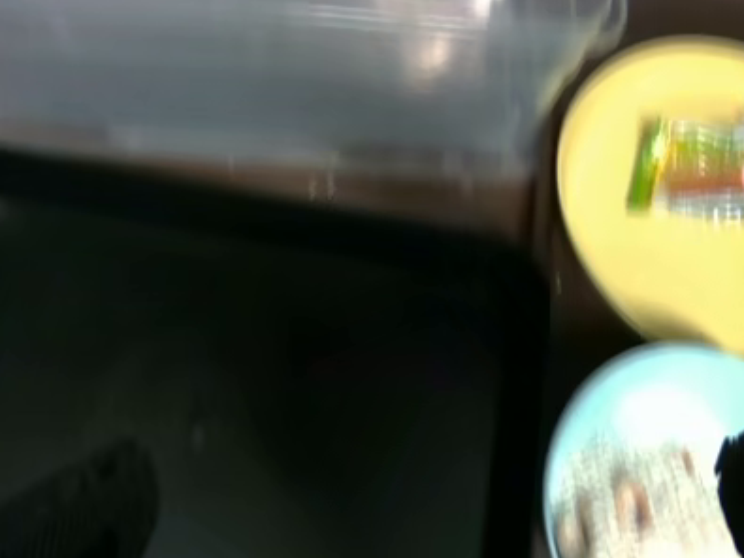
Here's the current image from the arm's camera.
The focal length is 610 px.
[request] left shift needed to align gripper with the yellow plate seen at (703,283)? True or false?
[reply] false
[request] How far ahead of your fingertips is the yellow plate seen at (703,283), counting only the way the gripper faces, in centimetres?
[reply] Roughly 19.3 centimetres ahead of the tips.
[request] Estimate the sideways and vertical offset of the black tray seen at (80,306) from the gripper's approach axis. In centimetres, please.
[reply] To center the black tray seen at (80,306) on the tool axis, the gripper moves 15.3 centimetres to the left and 6.6 centimetres down.
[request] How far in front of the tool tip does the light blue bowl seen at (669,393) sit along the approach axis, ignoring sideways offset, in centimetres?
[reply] I'd say 14.6 centimetres.
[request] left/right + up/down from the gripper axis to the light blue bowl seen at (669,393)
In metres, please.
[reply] Aligning the claw with the light blue bowl seen at (669,393) in the end effector's frame takes 0.106 metres to the right and 0.105 metres down.
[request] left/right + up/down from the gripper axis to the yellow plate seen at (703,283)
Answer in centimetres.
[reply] The alignment correction needed for the yellow plate seen at (703,283) in the gripper's frame is 13.3 centimetres to the right and 7.5 centimetres down.
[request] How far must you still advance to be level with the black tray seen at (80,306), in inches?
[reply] Around 6.1 inches forward.
